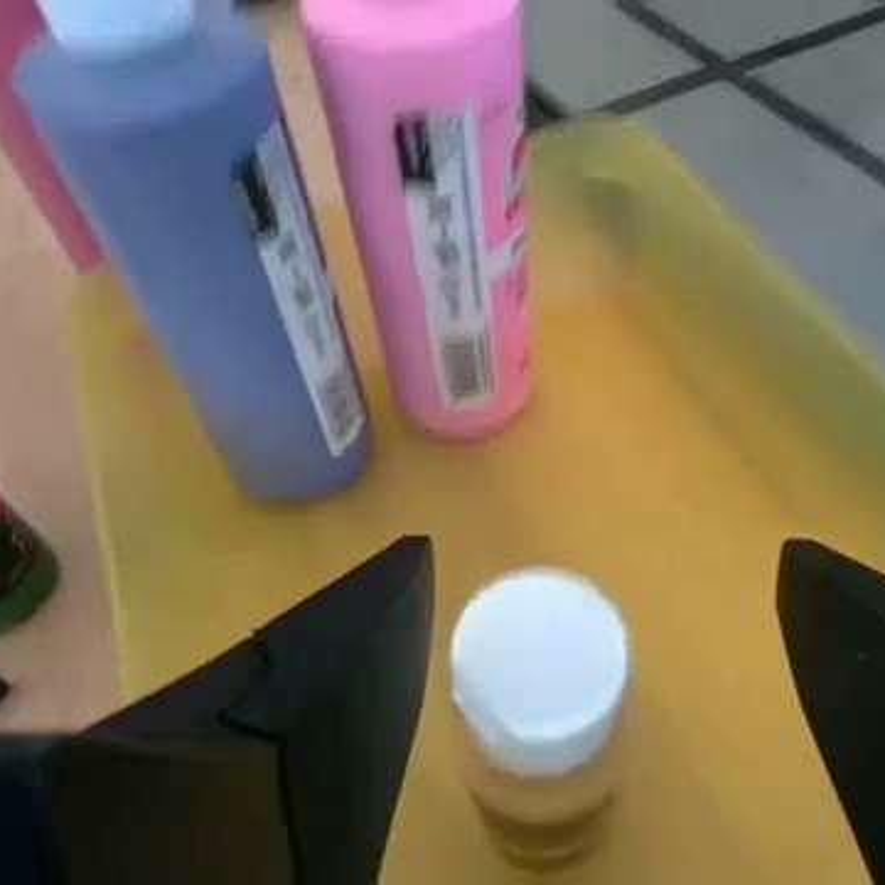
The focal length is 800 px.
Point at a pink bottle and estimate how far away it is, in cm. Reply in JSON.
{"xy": [414, 57], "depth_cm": 16.6}
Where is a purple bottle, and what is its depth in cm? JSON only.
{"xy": [146, 82], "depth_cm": 15.0}
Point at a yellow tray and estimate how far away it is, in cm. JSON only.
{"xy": [721, 433], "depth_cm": 26.9}
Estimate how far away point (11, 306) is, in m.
0.316
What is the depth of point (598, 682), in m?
0.117
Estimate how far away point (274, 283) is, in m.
0.189
